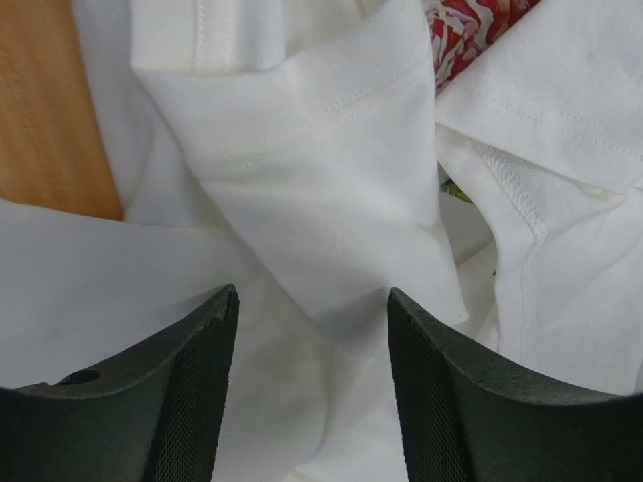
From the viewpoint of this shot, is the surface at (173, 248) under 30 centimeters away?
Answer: Yes.
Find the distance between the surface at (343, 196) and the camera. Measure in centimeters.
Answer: It's roughly 13.1 centimeters from the lens.
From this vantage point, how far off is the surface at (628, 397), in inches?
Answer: Maybe 1.6 inches.
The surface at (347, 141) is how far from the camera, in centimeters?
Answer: The camera is 12.7 centimeters from the surface at (347, 141).
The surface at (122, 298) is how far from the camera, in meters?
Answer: 0.142 meters or so.
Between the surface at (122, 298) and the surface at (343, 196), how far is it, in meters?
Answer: Estimated: 0.080 meters.
